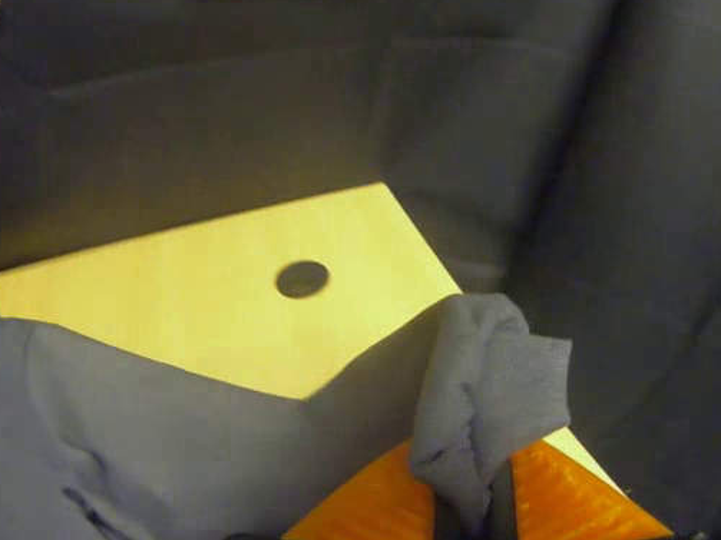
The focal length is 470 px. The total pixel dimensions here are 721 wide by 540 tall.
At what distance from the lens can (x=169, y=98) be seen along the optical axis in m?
0.37

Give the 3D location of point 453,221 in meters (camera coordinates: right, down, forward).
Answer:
(0.119, -0.071, 0.577)

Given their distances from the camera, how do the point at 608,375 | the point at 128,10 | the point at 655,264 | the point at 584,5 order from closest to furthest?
the point at 128,10, the point at 584,5, the point at 655,264, the point at 608,375

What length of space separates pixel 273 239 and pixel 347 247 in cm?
8.3

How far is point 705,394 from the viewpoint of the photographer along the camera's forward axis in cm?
44.3

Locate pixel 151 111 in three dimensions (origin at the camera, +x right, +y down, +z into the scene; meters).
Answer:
(-0.200, -0.156, 0.370)

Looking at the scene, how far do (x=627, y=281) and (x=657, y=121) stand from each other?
8.32 inches

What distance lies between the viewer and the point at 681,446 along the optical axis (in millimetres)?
503

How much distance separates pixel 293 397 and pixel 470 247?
1.189 ft

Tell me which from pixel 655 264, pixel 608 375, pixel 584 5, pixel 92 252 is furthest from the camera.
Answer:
pixel 608 375

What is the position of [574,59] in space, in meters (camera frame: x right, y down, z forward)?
(0.221, -0.258, 0.407)

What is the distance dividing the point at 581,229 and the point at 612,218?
1.80 inches

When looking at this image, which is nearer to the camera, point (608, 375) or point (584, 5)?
point (584, 5)

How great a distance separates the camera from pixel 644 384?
511 millimetres

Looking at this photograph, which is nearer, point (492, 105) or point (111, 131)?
point (111, 131)

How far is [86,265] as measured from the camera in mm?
466

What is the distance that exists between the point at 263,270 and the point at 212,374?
0.448 ft

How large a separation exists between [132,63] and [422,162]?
1.135 feet

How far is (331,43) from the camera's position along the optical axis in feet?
1.22

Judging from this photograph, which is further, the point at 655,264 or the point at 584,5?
the point at 655,264

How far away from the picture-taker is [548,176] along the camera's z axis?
0.51 m

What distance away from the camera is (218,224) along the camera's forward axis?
1.681 feet

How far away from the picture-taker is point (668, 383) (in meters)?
0.48
